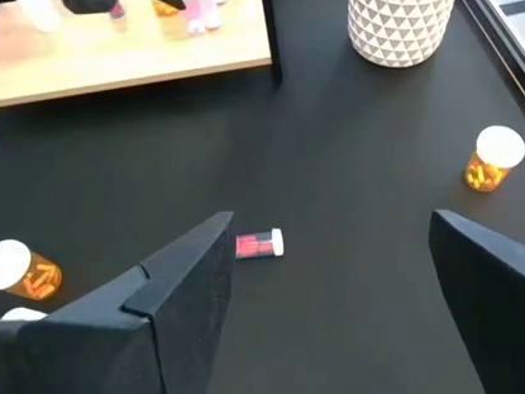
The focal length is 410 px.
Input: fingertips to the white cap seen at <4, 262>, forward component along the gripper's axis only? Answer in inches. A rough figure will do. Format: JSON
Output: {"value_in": 9}
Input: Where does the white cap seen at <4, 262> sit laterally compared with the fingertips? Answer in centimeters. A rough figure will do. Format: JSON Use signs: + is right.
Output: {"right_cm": -29}
